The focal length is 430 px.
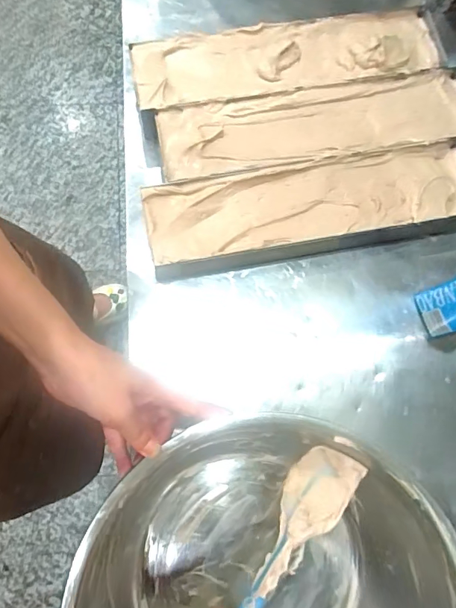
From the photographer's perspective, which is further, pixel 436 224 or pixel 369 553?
pixel 436 224

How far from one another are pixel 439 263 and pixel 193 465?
40.7 centimetres

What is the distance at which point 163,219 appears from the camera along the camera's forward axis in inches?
19.58

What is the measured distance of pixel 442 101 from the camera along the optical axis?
1.923 feet

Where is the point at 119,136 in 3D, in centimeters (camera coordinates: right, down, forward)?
(-38.2, -58.8, 146.3)

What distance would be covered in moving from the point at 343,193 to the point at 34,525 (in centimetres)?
119.1

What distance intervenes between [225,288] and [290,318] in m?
0.091

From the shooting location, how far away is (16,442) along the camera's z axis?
1.302 feet

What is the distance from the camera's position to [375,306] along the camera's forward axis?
22.52 inches

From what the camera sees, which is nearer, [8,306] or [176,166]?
[8,306]

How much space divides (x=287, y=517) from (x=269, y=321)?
0.762 feet

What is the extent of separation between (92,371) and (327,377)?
32.4 centimetres

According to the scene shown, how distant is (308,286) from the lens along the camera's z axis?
56.5 centimetres

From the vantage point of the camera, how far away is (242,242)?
1.635 feet

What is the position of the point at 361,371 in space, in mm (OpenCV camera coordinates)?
(163, 83, 557)

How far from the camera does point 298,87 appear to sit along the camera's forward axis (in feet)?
1.815

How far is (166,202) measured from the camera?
50.0 cm

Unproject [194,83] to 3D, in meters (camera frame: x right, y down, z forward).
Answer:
(-0.044, -0.279, 0.533)

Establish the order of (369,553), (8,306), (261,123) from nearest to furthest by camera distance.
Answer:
(8,306)
(369,553)
(261,123)

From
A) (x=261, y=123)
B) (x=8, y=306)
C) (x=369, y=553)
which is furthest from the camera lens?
(x=261, y=123)

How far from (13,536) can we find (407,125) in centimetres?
133.1

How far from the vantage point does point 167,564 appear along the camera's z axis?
473 millimetres

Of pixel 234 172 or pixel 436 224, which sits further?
pixel 436 224
